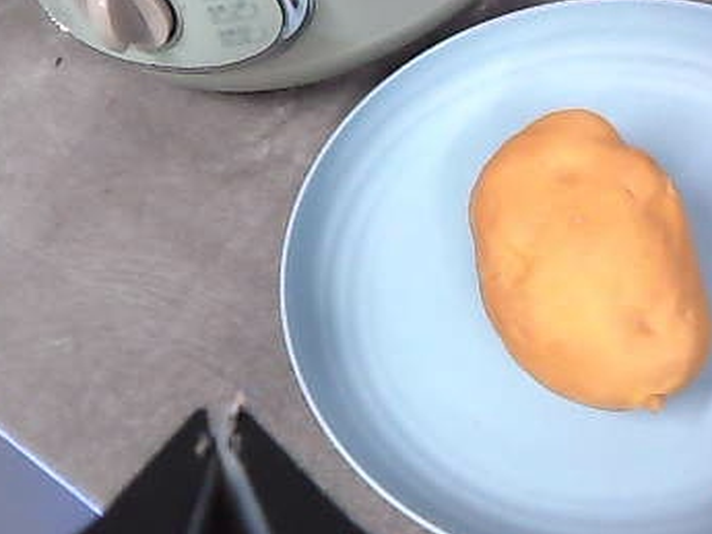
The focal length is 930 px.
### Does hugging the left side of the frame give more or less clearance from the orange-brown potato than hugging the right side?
more

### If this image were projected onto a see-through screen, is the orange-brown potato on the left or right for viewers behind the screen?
left

